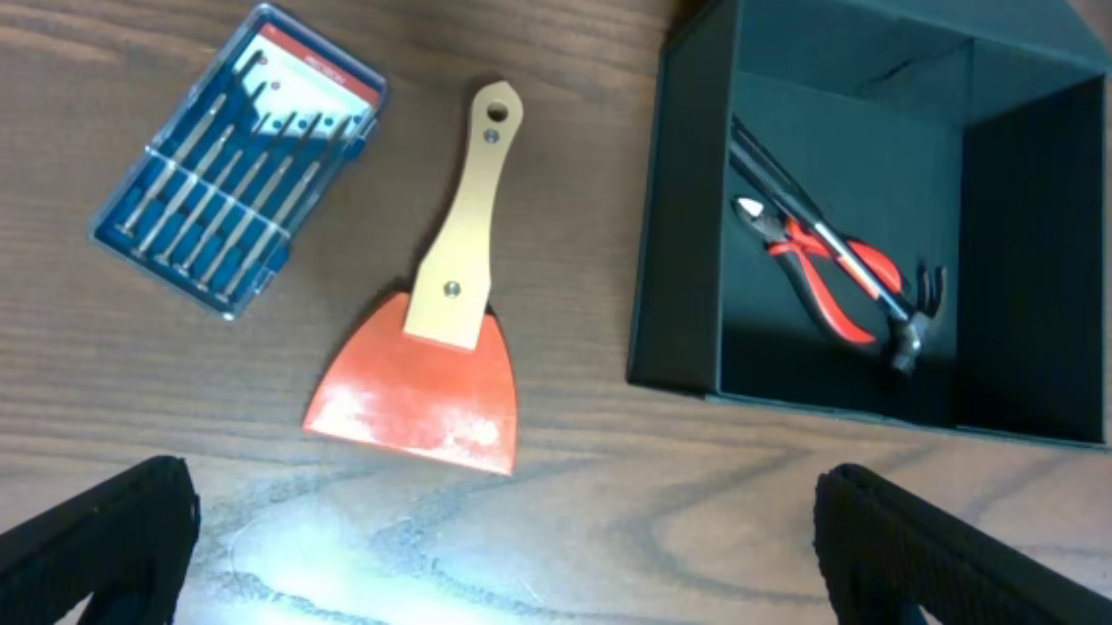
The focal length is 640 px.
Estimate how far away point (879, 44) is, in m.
0.31
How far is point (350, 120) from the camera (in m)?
0.30
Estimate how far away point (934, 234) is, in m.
0.36
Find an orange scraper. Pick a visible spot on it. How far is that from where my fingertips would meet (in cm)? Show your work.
Where the fingertips would meet: at (501, 497), depth ≈ 9.5 cm
Orange scraper: at (417, 388), depth ≈ 28.7 cm
Forward = object depth - fingertip depth = 28.7 - 9.5 = 19.2 cm
Right of the fingertips ≈ -3.9 cm
Down from the fingertips ≈ 1.8 cm
Distance = √(forward² + right² + down²) = √(19.2² + (-3.9)² + 1.8²) = 19.7 cm
